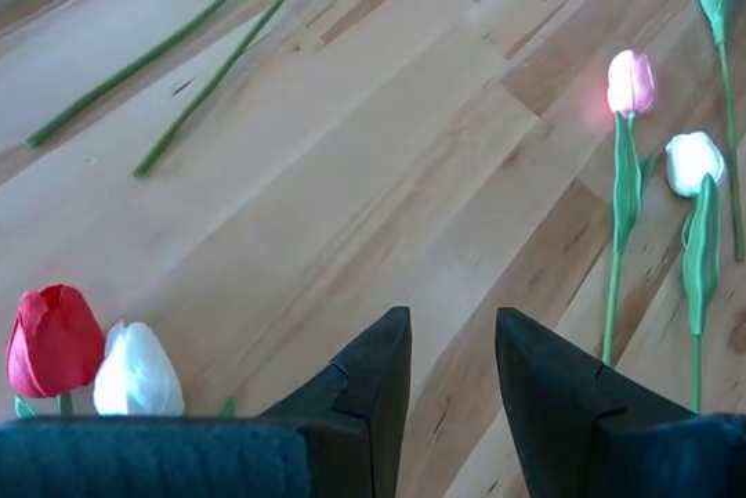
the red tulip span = 4.6 centimeters
